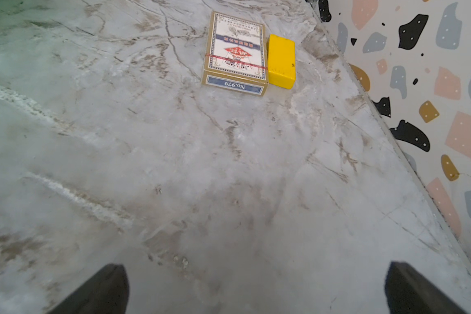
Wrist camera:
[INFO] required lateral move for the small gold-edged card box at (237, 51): Left.
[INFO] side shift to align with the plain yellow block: 0.022m to the right.
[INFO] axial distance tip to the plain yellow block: 0.217m.
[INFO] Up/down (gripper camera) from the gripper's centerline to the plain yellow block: Up.
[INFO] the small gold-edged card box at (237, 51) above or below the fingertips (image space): Above.
